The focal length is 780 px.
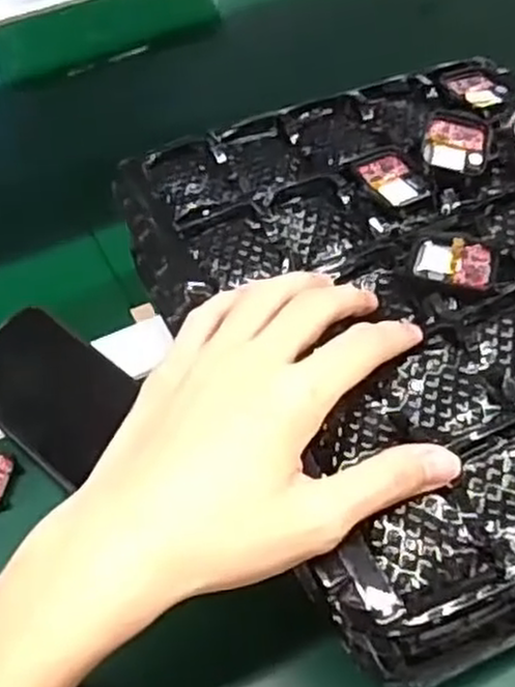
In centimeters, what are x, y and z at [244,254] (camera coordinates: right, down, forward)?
(-0.7, -4.8, 41.5)

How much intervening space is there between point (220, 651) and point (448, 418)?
174 millimetres

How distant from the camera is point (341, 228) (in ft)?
1.404

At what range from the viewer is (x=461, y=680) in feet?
1.392

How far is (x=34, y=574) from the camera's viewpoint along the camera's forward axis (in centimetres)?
29.2

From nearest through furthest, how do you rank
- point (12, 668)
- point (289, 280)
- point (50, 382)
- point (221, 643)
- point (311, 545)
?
point (12, 668) → point (311, 545) → point (289, 280) → point (221, 643) → point (50, 382)

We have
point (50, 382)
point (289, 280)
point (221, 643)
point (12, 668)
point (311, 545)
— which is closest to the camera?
point (12, 668)

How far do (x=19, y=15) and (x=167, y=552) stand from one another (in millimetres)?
684

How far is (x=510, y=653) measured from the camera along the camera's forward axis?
43.2 centimetres

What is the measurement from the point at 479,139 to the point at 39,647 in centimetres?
34.7

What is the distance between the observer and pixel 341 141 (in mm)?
469

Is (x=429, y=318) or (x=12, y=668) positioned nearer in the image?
(x=12, y=668)

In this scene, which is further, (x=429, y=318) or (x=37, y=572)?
(x=429, y=318)

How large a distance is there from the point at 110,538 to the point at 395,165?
0.893 ft

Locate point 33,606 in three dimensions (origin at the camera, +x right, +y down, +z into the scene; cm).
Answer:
(-8.2, 9.6, 28.6)

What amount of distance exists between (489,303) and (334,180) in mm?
111

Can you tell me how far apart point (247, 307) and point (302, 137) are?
0.538 feet

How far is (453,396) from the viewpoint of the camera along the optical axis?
1.230ft

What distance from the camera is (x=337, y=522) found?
1.034 feet

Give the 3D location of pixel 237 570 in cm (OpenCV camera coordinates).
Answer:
(-0.8, 8.4, 29.9)

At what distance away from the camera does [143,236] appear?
0.416 m

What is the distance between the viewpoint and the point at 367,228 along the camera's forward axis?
427mm

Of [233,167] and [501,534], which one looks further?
[233,167]
